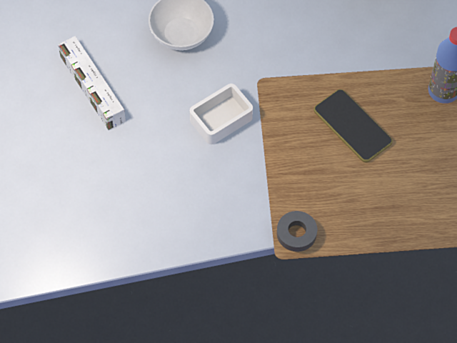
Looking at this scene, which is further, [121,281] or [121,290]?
[121,290]

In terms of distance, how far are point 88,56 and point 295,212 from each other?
1.599ft

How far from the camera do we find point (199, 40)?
2.60m

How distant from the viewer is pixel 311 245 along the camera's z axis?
2452 mm

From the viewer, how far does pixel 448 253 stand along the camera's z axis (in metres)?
3.49

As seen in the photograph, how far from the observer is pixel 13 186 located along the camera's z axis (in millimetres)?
2510

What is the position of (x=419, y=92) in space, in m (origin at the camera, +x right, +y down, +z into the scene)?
(0.355, -0.147, 2.604)

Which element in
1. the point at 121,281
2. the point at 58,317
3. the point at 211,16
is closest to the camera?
the point at 121,281

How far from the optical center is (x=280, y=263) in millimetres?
3479

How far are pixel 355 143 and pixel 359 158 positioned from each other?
1.09 inches

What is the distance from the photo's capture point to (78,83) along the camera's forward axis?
2600mm

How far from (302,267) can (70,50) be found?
3.617ft

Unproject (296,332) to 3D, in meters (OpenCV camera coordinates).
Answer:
(0.165, 0.390, 3.392)

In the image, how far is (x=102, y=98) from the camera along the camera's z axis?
8.349ft

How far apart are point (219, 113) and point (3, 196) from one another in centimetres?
42.1

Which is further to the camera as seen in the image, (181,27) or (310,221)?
(181,27)

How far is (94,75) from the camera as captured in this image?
2.57 metres
